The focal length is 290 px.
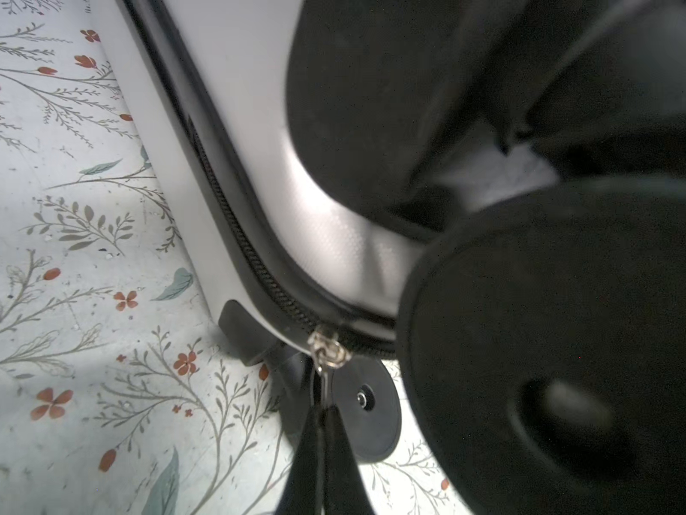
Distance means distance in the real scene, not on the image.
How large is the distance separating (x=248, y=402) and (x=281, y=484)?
44mm

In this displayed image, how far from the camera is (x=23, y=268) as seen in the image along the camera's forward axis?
14.3 centimetres

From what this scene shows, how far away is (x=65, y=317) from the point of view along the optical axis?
142 millimetres

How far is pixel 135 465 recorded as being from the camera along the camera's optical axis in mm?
130

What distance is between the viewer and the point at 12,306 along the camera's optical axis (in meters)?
0.133

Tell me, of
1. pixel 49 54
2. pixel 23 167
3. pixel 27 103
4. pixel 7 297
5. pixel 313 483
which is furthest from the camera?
pixel 49 54

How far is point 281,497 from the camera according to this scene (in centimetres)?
6.0

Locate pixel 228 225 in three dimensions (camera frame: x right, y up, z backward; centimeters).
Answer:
(-4.3, 1.1, -10.6)

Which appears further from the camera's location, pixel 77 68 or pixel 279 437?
pixel 77 68

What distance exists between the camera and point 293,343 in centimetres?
10.7

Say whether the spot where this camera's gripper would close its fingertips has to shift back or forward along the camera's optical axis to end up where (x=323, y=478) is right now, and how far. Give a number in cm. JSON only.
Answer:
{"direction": "back", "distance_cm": 2.7}

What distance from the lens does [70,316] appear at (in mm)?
144

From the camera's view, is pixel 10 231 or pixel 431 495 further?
pixel 431 495

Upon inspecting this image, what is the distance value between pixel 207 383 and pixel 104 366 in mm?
52

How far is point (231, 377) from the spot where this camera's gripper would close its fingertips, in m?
0.099

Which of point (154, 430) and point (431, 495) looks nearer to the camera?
point (154, 430)

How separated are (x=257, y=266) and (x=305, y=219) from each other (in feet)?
0.094

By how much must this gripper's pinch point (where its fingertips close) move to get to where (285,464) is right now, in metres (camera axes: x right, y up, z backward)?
(-0.025, -0.060, -0.070)

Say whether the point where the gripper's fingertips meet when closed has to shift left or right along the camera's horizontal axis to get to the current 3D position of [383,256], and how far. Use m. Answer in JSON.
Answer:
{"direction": "right", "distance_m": 0.018}

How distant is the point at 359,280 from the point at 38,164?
23.0cm

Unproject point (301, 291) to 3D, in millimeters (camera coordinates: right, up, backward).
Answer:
(-13, -9, -86)

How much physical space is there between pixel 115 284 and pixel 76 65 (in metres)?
0.196

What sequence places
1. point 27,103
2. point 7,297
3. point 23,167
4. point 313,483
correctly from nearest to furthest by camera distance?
point 313,483 < point 7,297 < point 23,167 < point 27,103

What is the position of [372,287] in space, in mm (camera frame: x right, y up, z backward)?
(8, -8, -79)

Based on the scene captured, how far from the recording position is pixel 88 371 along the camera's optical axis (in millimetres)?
137

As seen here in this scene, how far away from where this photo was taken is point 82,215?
171mm

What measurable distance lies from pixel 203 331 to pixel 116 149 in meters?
0.149
